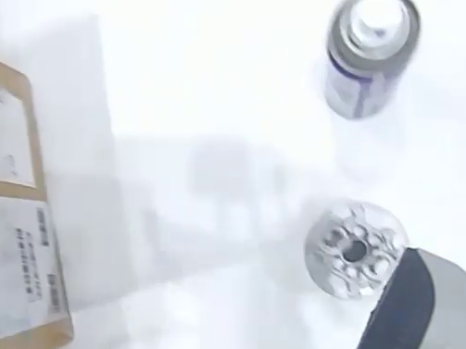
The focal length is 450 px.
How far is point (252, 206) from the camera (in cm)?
33.6
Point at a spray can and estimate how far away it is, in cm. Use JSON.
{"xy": [373, 31], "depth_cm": 20.8}
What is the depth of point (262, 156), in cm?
33.2
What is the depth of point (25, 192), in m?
0.354
